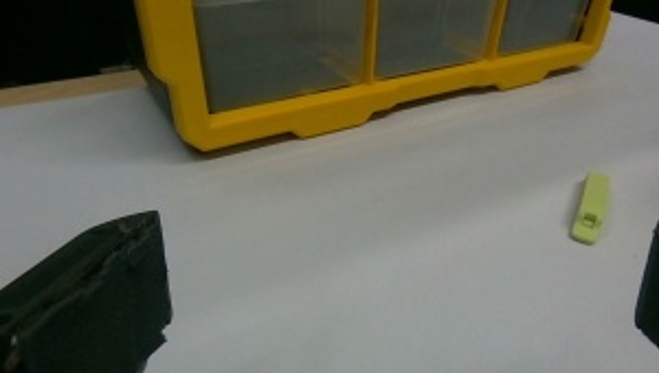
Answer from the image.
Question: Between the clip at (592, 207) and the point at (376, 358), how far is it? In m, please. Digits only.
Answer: 0.154

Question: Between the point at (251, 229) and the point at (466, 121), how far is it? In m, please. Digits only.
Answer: 0.194

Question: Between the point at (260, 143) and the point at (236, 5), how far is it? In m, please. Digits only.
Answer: 0.088

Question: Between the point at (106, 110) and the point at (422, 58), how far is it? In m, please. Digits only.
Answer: 0.239

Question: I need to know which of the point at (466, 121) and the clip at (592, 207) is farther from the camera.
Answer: point at (466, 121)

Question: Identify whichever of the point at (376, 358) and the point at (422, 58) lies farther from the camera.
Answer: point at (422, 58)

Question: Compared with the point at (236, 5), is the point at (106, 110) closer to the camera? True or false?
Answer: false

